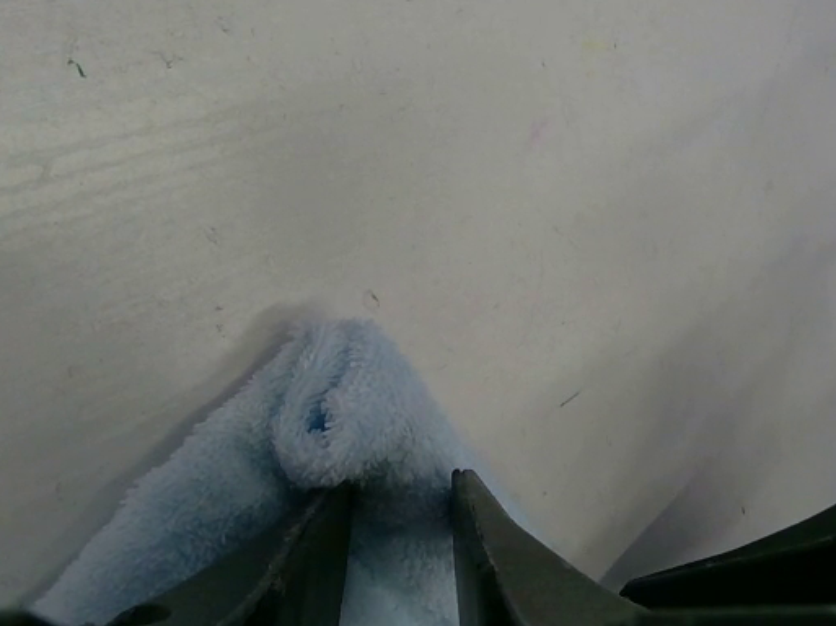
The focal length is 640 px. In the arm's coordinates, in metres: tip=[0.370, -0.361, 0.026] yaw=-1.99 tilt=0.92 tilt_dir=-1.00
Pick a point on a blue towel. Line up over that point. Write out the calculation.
Blue towel: at (336, 409)
Where the gripper would land: (393, 475)
Gap right in the picture ≈ -0.015 m
Gap up in the picture ≈ 0.017 m
Picture right, in the arm's axes = (cos(yaw), sin(yaw)) = (cos(-1.99), sin(-1.99)) = (-0.407, -0.913)
Picture up, in the arm's axes = (-sin(yaw), cos(yaw)) = (0.913, -0.407)
Move = gap right * picture right + gap up * picture up = -0.015 * (-0.407, -0.913) + 0.017 * (0.913, -0.407) = (0.022, 0.007) m
New position = tip + move = (0.370, -0.361) + (0.022, 0.007) = (0.392, -0.354) m
Length of the move = sqrt(0.022^2 + 0.007^2) = 0.023 m
Already lined up (within 0.02 m)? 0.023 >= 0.02, so no
